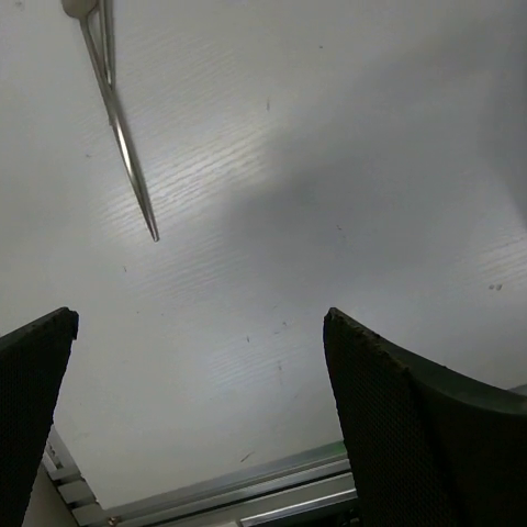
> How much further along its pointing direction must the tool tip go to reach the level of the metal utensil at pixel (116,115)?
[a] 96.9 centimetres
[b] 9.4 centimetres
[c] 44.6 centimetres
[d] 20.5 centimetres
d
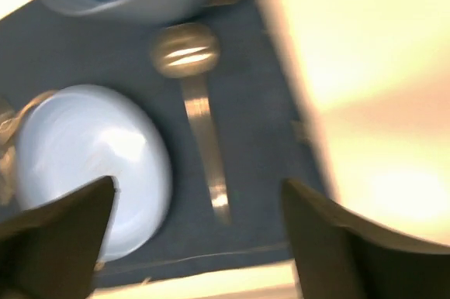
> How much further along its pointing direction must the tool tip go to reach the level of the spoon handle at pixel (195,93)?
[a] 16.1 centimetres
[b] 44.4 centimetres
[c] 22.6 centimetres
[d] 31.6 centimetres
a
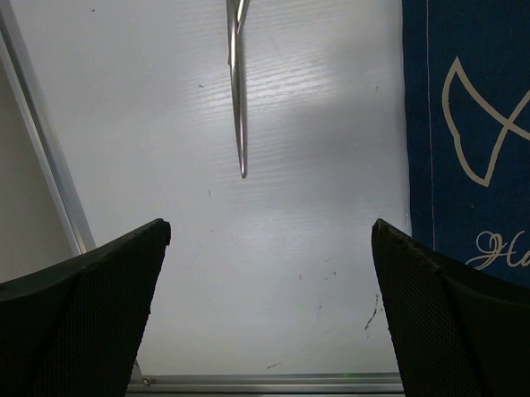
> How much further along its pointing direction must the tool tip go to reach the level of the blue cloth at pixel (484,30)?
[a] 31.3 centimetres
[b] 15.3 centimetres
b
